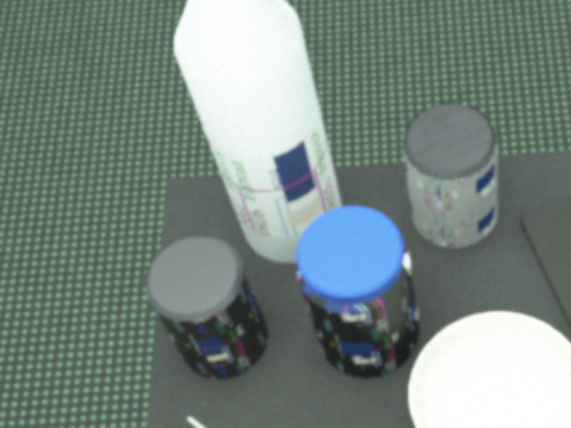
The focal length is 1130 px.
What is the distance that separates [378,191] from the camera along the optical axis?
1.000 metres

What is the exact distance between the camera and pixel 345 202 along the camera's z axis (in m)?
0.999

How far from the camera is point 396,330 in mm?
847

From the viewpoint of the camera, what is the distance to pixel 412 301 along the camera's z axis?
850mm

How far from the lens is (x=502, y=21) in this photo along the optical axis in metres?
2.010

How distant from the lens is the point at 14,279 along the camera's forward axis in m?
1.876

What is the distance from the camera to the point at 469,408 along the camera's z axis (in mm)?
868

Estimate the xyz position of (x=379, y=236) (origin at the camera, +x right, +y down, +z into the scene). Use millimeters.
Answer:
(68, 16, 812)

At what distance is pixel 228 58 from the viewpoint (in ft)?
2.539

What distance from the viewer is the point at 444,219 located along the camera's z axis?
915 mm
